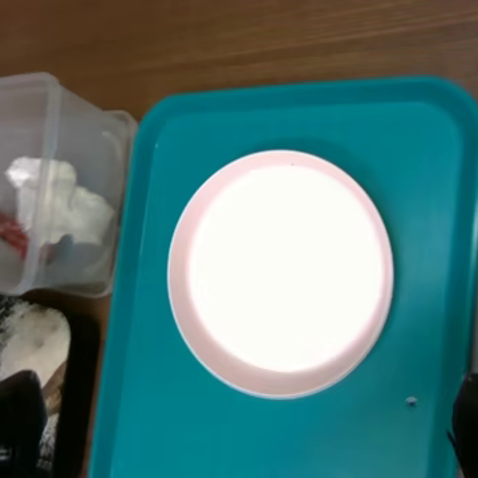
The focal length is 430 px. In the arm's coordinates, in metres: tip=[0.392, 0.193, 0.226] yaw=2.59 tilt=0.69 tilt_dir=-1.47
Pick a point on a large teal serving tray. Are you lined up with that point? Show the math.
Large teal serving tray: pixel (397, 128)
Where the gripper would land if it went straight down: (397, 318)
Offset right in the picture ~ 0.004 m
Offset up in the picture ~ 0.137 m
Picture right, in the arm's axes = (cos(yaw), sin(yaw)) = (cos(2.59), sin(2.59)) = (-0.852, 0.524)
Picture up, in the arm's axes = (-sin(yaw), cos(yaw)) = (-0.524, -0.852)
Move = offset right * picture right + offset up * picture up = 0.004 * (-0.852, 0.524) + 0.137 * (-0.524, -0.852) = (-0.075, -0.115) m
New position = tip + move = (0.392, 0.193) + (-0.075, -0.115) = (0.317, 0.078) m
Distance to move = sqrt((-0.075)**2 + (-0.115)**2) = 0.137 m
Lined up (within 0.02 m)? 0.137 >= 0.02, so no
